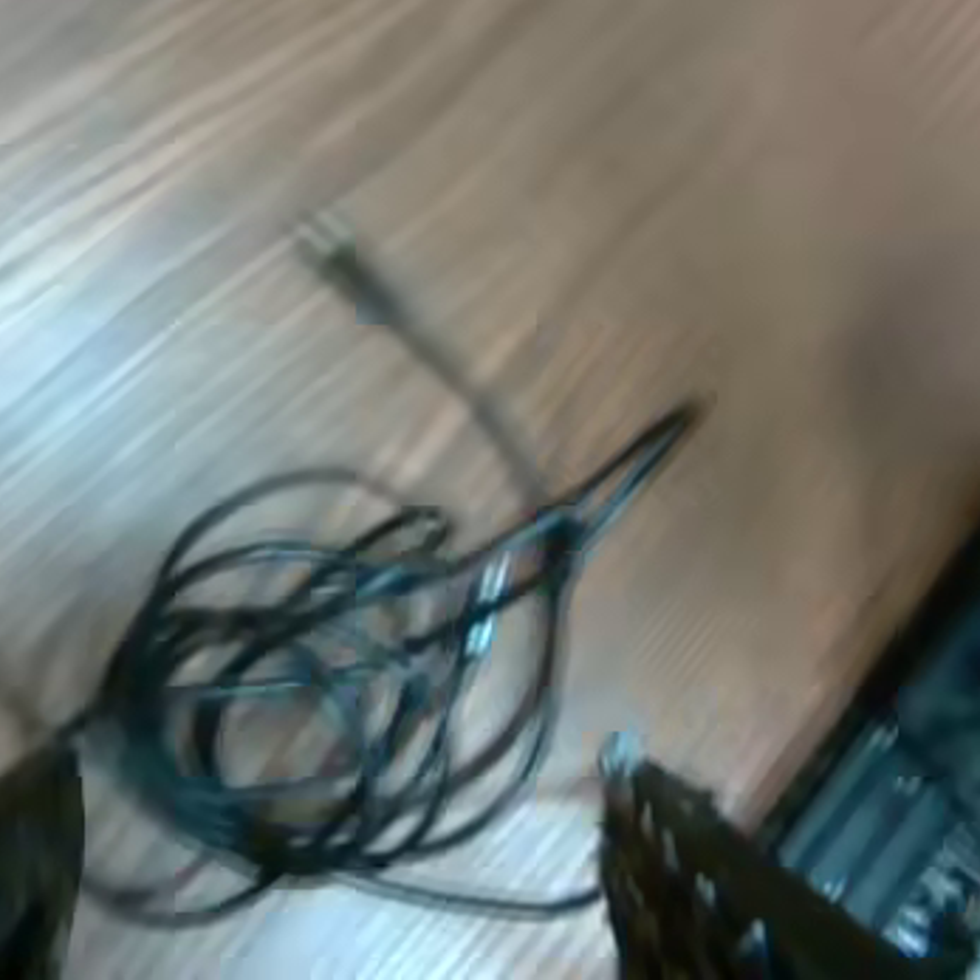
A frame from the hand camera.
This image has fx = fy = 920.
**from the fingertips, is the coil at pixel 303,704 under 5 inches away
Return a boolean.**
false

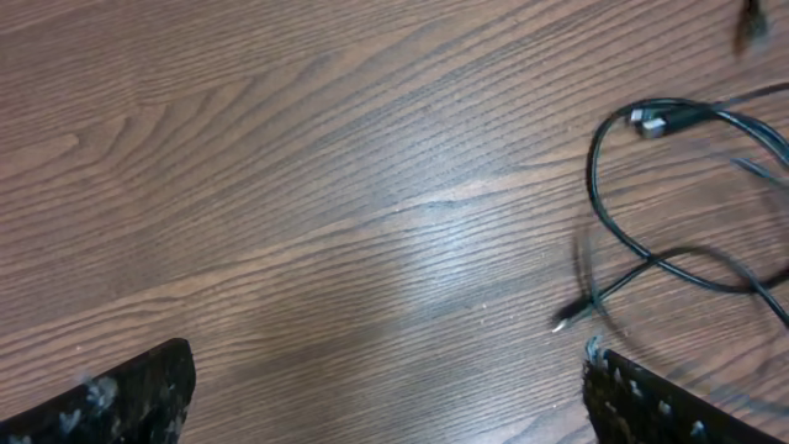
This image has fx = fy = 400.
**from the fingertips, is the metal-tipped plug at pixel 564,323 under 20 inches away
Return a boolean.**
true

